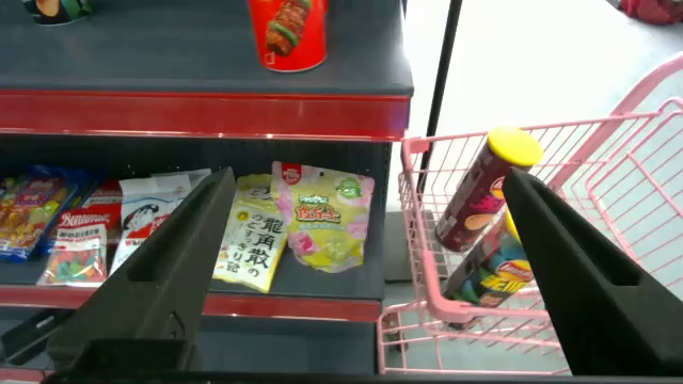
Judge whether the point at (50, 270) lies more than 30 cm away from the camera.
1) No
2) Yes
2
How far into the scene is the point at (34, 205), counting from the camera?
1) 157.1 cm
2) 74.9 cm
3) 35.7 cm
2
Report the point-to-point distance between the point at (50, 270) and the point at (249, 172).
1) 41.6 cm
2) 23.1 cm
1
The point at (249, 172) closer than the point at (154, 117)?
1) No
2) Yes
1
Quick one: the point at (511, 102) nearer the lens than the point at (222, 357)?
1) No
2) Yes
1
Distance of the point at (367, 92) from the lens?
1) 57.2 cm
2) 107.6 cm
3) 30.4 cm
3
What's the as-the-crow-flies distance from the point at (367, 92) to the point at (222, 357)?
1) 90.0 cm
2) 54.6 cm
1
